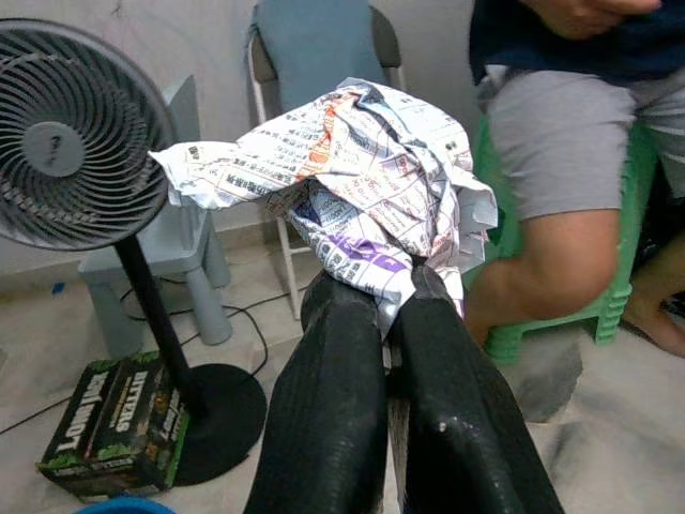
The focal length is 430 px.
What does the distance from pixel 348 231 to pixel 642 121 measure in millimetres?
822

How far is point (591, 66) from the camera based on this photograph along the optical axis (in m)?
0.61

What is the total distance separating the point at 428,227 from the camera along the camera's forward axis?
98 millimetres

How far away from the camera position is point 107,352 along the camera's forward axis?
1.08m

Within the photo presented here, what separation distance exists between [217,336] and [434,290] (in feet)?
3.56

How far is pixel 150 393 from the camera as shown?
82.0cm

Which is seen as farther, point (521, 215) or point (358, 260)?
point (521, 215)

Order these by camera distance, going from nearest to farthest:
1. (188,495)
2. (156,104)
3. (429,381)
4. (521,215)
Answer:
(429,381)
(156,104)
(521,215)
(188,495)

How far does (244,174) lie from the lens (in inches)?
3.47

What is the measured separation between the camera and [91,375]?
34.59 inches

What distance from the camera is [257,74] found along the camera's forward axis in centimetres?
110.9

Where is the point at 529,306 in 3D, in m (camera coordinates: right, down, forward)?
(0.278, 0.081, 0.645)

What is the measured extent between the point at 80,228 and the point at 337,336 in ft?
1.89

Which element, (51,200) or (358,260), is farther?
(51,200)

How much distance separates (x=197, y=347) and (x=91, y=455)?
376 millimetres

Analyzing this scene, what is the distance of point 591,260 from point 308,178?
1.907 ft

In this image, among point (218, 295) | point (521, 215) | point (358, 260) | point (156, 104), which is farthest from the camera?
point (218, 295)

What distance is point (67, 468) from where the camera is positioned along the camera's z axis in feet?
2.44

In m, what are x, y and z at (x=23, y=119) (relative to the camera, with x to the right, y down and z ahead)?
(-0.355, -0.148, 0.483)

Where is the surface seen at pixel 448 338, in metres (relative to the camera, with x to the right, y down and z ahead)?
(0.016, 0.013, 0.066)

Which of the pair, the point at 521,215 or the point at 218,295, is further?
the point at 218,295

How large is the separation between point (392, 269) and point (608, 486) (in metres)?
0.91

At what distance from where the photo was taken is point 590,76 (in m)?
0.61
